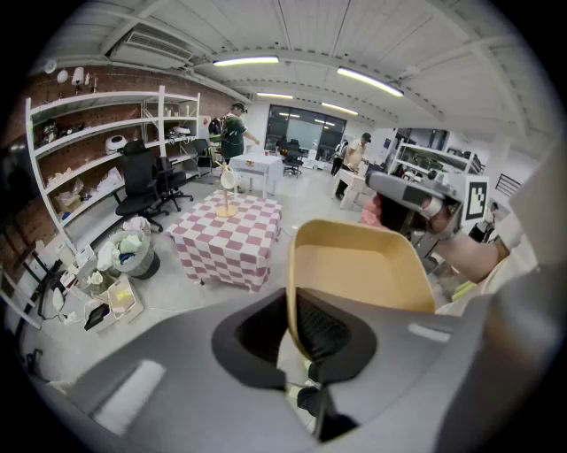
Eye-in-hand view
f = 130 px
For pixel 264,250 and pixel 198,129, whose distance to the camera is larger? Return JSON. -> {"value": "pixel 198,129"}
For pixel 376,118 and pixel 198,188, which is farther from the camera? Return JSON. -> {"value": "pixel 376,118"}
For this image, determine the depth of pixel 178,278. (Unit: meters) Return JSON. -> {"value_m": 1.02}
How far does pixel 222,111 lie from the point of view of this shot? (Unit: meters) Return JSON. -> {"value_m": 3.44}
What's the camera depth reading for pixel 174,205? (Unit: meters) Return JSON. -> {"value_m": 1.87}
Work out how far pixel 376,118 is from pixel 174,205. (Unit: meters) Return JSON. -> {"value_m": 6.53}
